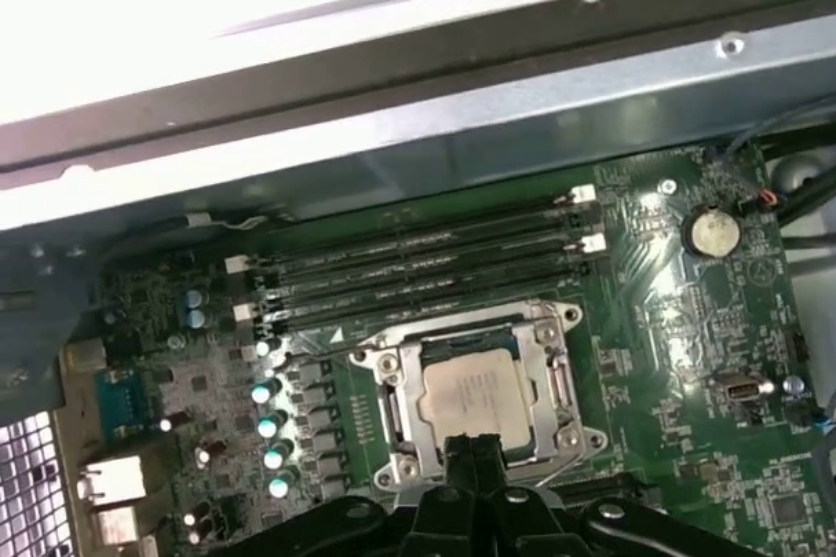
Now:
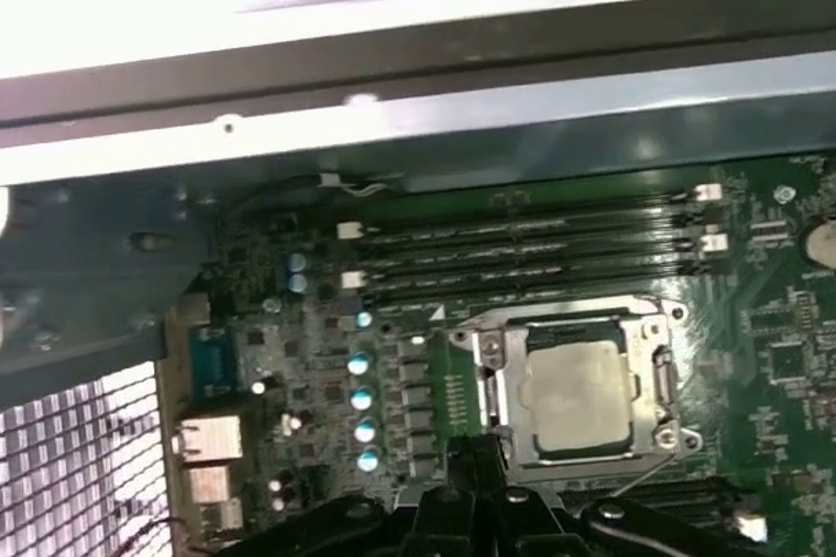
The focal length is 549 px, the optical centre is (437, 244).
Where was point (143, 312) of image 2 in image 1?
[13, 367]
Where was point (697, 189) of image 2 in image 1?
[572, 191]
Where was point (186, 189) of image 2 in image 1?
[43, 245]
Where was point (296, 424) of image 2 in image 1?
[205, 457]
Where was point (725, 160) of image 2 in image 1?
[605, 158]
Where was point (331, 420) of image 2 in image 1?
[243, 449]
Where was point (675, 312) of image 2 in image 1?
[569, 314]
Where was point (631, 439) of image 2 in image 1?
[533, 443]
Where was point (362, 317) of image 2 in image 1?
[261, 346]
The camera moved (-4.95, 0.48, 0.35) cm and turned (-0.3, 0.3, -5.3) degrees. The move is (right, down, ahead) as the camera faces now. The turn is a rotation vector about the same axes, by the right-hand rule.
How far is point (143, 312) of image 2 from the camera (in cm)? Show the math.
In image 1: (13, 367)
Lens distortion: small
Corrected for the turn = (13, 367) rotated by (0.3, -0.3, 5.3) degrees = (-1, 325)
Parallax in x = -1 - 143 = -144 px
Pixels from centre = -1 - 437 = -438 px
Depth = (focal length * move right - pixels from centre * move ahead) / parallax = (549 * (-4.95) - (-438) * 0.35) / (-144) = (-2717.55 - (-153.3)) / (-144) = -2564.25 / (-144) = 17.8 cm
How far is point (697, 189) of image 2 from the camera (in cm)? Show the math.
In image 1: (572, 191)
Lens distortion: small
Corrected for the turn = (572, 191) rotated by (0.3, -0.3, 5.3) degrees = (573, 201)
Parallax in x = 573 - 697 = -124 px
Pixels from centre = 573 - 437 = 136 px
Depth = (focal length * move right - pixels from centre * move ahead) / parallax = (549 * (-4.95) - 136 * 0.35) / (-124) = (-2717.55 - 47.6) / (-124) = -2765.15 / (-124) = 22.3 cm
